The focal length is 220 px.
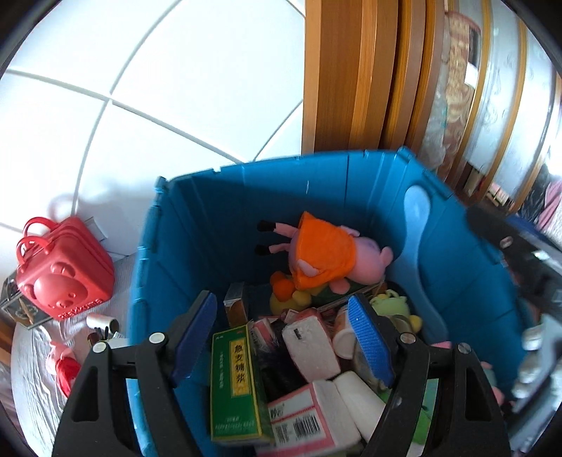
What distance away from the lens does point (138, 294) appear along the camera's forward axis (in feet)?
0.481

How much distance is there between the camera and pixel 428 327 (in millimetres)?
269

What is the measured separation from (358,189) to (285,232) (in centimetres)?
15.2

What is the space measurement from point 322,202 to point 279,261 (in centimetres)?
14.5

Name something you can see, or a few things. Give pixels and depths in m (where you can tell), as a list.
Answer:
- open blue bin (197, 246): 0.308 m
- light ribbed cloth (31, 355)

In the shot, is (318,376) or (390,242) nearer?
(318,376)

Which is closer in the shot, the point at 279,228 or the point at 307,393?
the point at 307,393

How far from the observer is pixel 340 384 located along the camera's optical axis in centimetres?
21.2

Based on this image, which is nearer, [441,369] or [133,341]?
[441,369]

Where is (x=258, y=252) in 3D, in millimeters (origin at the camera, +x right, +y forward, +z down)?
(-41, 386, 26)

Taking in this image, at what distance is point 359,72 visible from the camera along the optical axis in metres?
0.377

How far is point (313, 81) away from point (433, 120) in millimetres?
552

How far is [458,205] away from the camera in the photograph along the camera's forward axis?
22.1 centimetres

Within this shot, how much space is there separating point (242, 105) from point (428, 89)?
1.985ft

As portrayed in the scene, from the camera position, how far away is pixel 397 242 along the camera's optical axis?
35.1 centimetres

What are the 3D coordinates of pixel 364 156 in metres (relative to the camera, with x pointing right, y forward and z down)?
(0.136, 0.317, -0.134)

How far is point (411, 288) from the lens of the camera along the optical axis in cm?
30.8

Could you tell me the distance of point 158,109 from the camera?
345 mm
